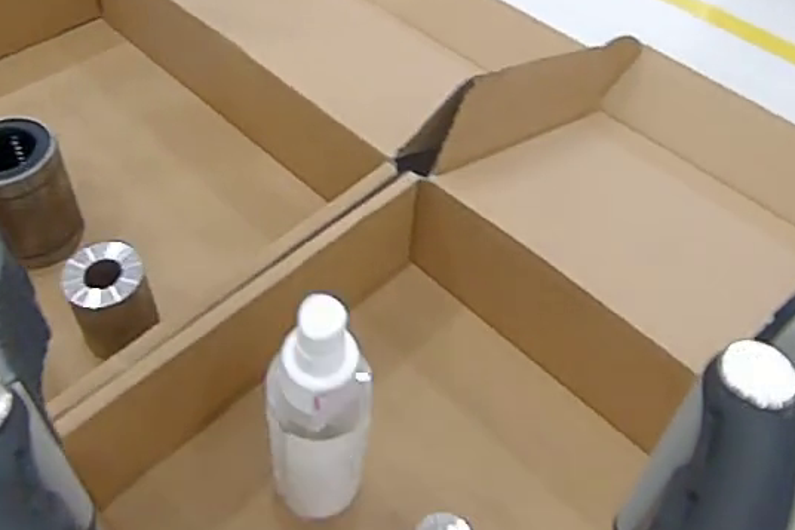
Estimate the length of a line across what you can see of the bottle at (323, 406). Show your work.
Real span ≈ 3.8 cm
Opposite edges: (266, 406), (371, 406)
Span in the image = 371 − 266 = 105 px
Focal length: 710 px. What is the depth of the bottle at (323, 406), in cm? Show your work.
Depth = focal length × real span / span in the image = 710 × 3.8 / 105 = 25.7 cm
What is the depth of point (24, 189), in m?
0.358
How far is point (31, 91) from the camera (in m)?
0.494
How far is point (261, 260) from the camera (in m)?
0.330
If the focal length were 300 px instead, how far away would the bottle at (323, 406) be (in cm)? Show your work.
Depth = focal length × real span / span in the image = 300 × 3.8 / 105 = 10.9 cm
